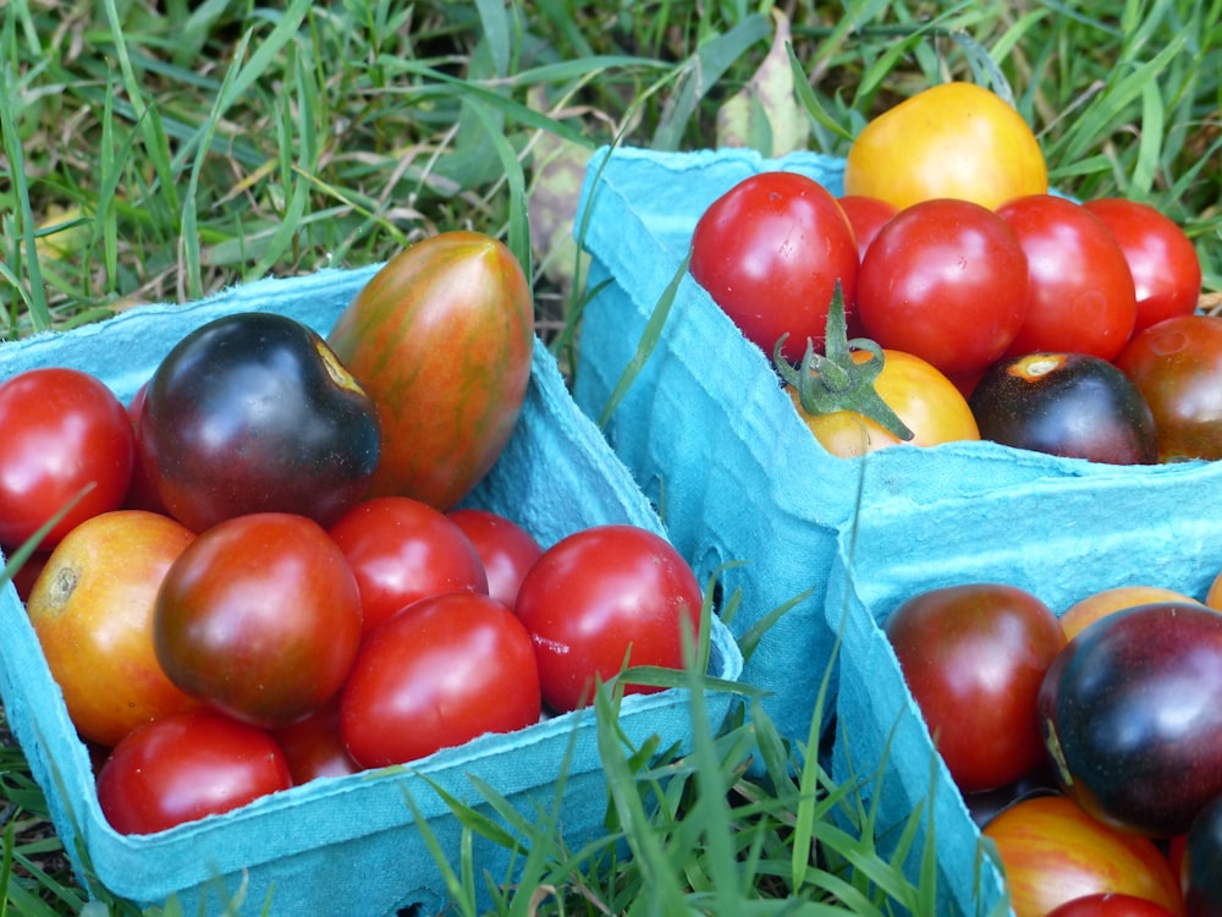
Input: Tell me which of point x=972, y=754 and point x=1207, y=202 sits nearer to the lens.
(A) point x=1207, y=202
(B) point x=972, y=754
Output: B
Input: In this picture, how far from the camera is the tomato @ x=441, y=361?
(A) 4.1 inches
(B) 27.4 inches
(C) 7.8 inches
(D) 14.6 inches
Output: D
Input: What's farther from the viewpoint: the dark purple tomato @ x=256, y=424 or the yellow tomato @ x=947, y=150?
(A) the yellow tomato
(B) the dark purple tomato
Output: A
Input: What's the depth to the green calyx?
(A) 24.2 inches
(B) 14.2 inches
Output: B
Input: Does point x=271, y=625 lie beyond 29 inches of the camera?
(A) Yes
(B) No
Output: B
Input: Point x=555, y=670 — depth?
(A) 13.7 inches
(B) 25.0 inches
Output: A
